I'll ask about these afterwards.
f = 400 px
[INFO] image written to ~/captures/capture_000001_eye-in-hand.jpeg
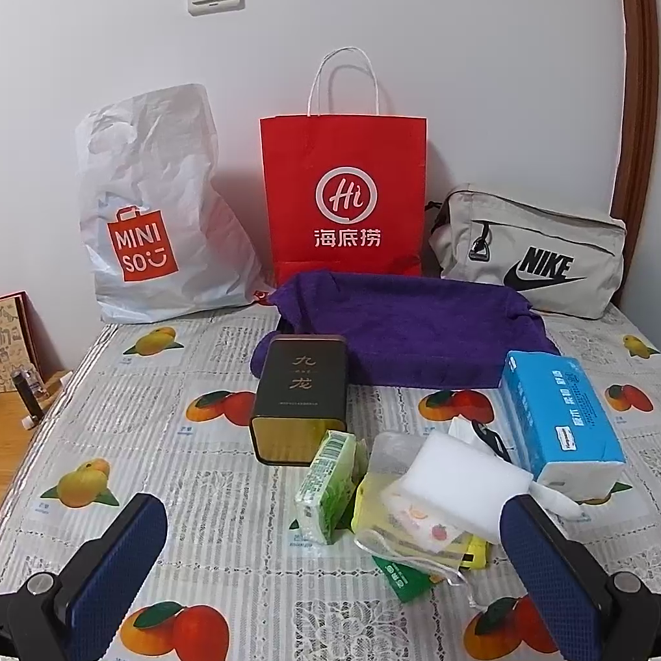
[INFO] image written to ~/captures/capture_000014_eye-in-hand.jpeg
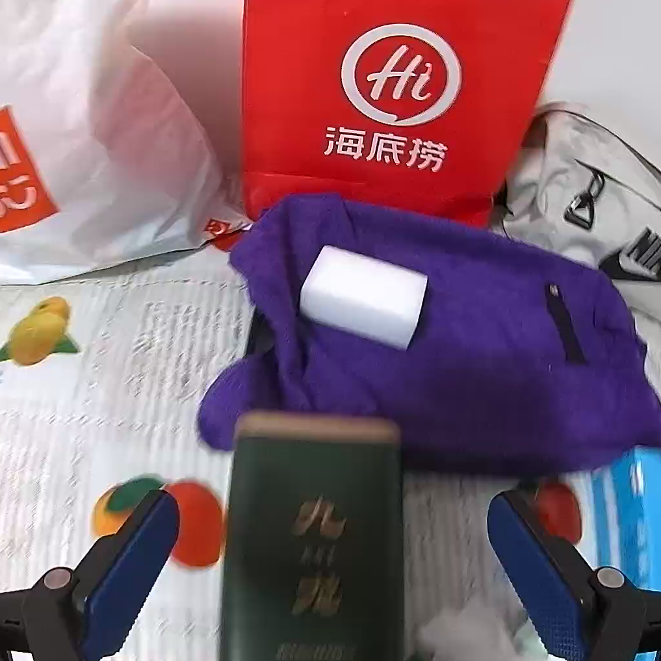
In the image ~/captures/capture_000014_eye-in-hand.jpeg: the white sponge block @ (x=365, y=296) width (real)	80 millimetres
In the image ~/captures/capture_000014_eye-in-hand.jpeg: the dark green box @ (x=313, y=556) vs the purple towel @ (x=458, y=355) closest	the dark green box
